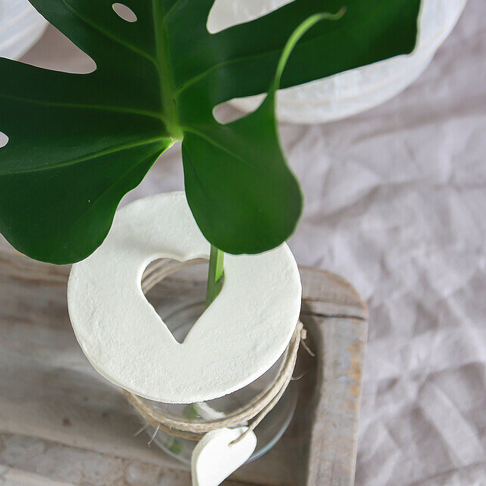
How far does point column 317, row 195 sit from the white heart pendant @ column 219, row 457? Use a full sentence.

In the real scene, the white heart pendant @ column 219, row 457 and point column 317, row 195 are separated by 309 millimetres, point to point.

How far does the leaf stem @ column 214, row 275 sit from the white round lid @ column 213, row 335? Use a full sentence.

In the real scene, the white round lid @ column 213, row 335 and the leaf stem @ column 214, row 275 are separated by 26 millimetres, point to point.

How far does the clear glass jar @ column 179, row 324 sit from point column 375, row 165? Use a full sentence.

In the real scene, point column 375, row 165 and the clear glass jar @ column 179, row 324 are separated by 248 millimetres, point to point.

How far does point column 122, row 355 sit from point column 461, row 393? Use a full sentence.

In the real scene, point column 461, row 393 and point column 122, row 355 are separated by 281 millimetres, point to point.

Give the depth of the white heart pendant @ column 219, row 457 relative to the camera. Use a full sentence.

From the viewpoint of this photo, the white heart pendant @ column 219, row 457 is 537 millimetres away.

